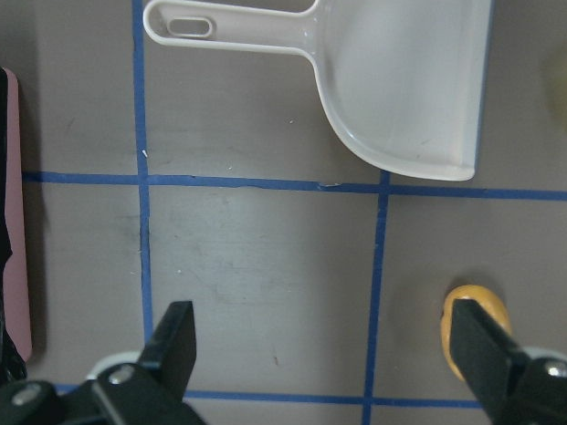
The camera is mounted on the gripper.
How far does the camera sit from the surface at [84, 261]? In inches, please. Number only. 17.4
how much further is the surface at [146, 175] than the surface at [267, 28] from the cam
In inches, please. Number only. 3.2
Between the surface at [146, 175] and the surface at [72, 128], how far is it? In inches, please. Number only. 3.2
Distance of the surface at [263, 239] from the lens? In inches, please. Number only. 17.0
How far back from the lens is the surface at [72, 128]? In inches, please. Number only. 16.3
